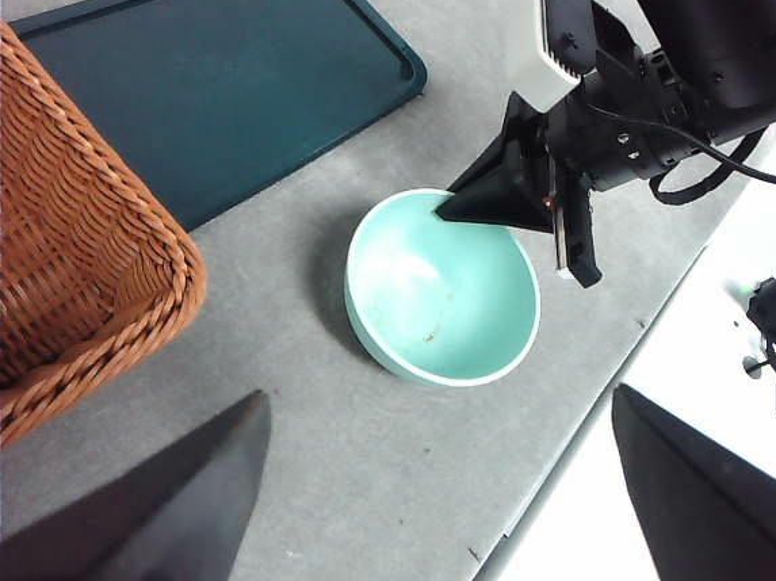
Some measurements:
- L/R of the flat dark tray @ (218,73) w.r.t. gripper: left
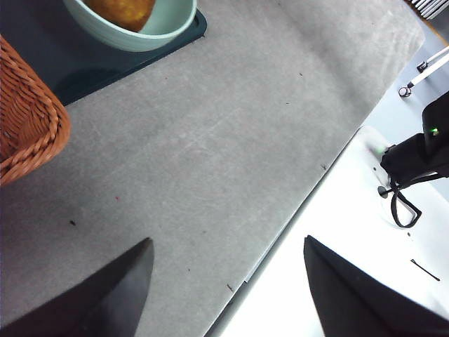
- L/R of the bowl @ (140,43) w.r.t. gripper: left
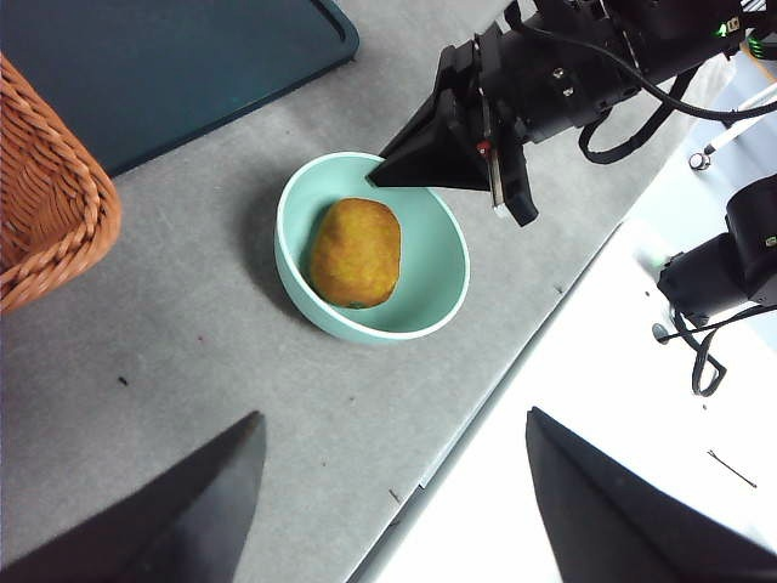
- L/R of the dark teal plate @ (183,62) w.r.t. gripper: left
